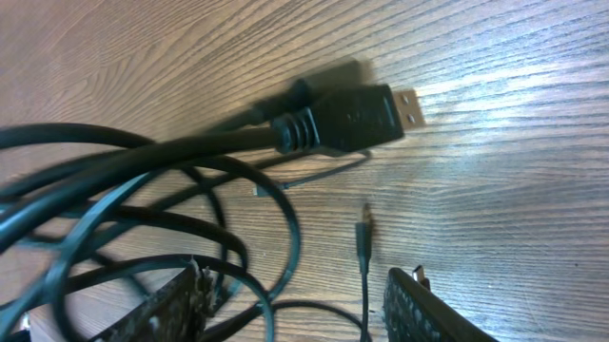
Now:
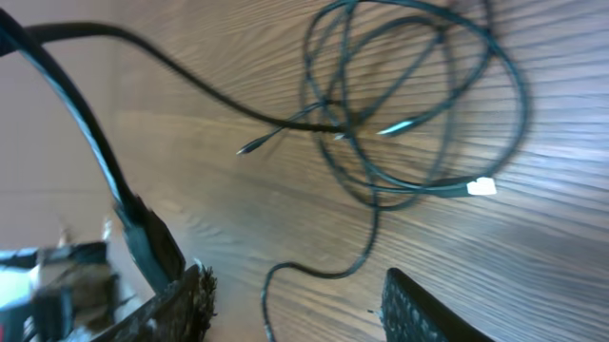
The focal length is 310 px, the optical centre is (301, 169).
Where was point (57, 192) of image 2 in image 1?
out of view
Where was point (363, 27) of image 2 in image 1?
[243, 24]
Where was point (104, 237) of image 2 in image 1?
[24, 326]
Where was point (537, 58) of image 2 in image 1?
[389, 18]
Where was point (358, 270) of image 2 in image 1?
[296, 256]
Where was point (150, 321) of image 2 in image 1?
on the gripper
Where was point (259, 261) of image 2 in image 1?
hidden
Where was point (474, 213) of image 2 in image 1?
[378, 166]
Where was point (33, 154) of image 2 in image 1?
out of view
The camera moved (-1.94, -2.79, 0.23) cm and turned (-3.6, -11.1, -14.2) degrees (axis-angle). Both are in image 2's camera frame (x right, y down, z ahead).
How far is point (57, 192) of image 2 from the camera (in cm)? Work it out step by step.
Match in image 1: out of view, so can't triangulate
Depth ≈ 79.0 cm
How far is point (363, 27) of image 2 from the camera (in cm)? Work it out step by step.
Match in image 1: (243, 24)
Lens distortion: small
Corrected for the turn = (243, 24) rotated by (3.6, 11.1, 14.2) degrees = (343, -2)
Parallax in y = -2 - 27 = -29 px
Pixels from centre = -2 - 169 = -171 px
Depth = (focal length × move down - pixels from centre × move ahead) / parallax = (310 × (-2.79) - (-171) × 0.23) / (-29) = (-864.9 - (-39.33)) / (-29) = -825.57 / (-29) = 28.5 cm
